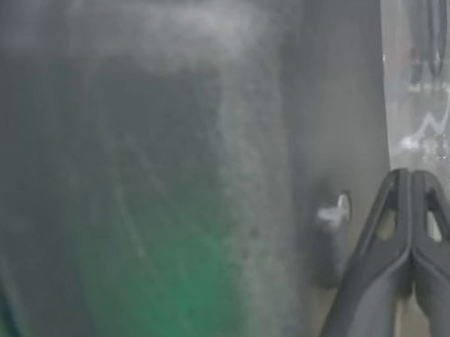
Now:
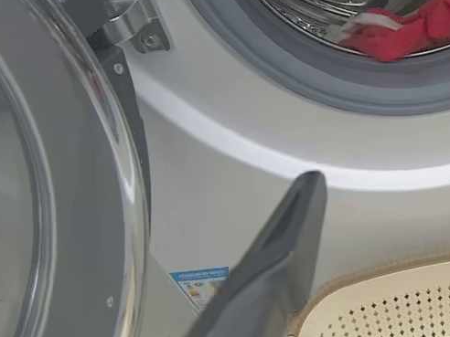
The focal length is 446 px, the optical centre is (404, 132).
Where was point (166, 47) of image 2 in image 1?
out of view
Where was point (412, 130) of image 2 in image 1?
out of view
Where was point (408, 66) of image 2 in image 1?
out of view
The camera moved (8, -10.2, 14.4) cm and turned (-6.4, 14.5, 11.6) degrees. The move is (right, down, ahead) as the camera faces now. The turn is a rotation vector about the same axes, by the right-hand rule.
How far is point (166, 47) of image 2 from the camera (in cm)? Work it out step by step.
Same point in image 1: out of view, so can't triangulate
Estimated depth ~ 31.3 cm
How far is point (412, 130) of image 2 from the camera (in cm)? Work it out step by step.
Same point in image 1: out of view, so can't triangulate
Estimated depth ~ 38.8 cm
